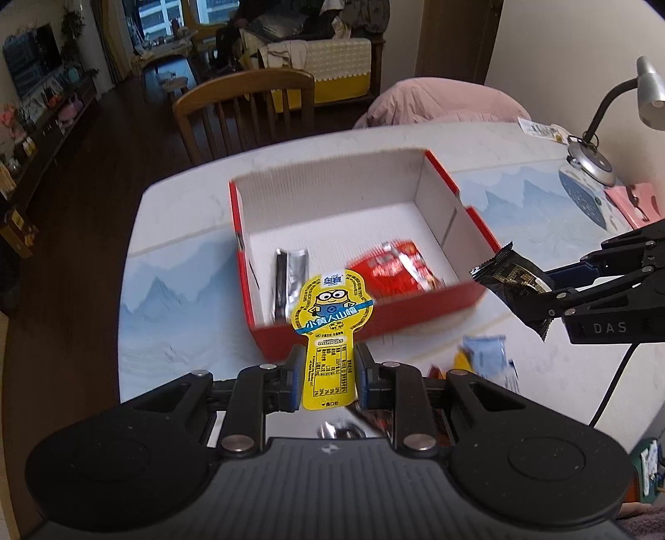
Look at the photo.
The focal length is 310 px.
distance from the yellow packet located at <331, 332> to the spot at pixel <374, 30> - 2.2 m.
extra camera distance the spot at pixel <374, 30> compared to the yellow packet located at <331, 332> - 1.4 m.
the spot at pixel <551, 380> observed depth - 0.3 m.
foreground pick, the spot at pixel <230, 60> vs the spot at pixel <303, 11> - The spot at pixel <303, 11>.
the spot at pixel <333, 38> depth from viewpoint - 1.6 m.
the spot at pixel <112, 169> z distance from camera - 1.8 m.
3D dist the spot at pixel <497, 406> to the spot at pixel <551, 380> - 0.4 m.
